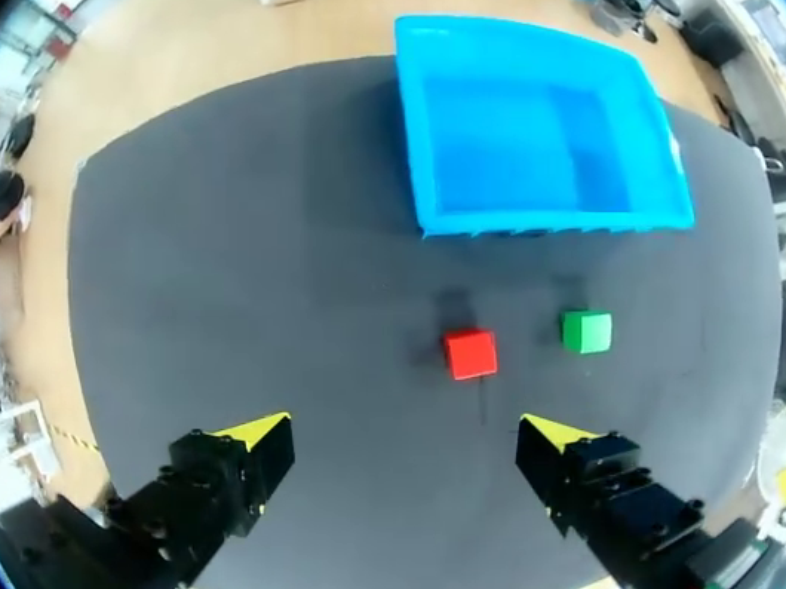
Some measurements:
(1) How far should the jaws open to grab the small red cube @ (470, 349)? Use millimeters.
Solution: roughly 34 mm
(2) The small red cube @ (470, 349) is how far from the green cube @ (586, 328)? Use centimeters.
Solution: Roughly 9.2 cm.
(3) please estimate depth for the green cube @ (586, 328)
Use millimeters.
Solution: 204 mm.
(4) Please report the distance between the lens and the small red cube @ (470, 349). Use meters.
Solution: About 0.206 m.
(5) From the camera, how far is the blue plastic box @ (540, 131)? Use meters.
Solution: 0.222 m.
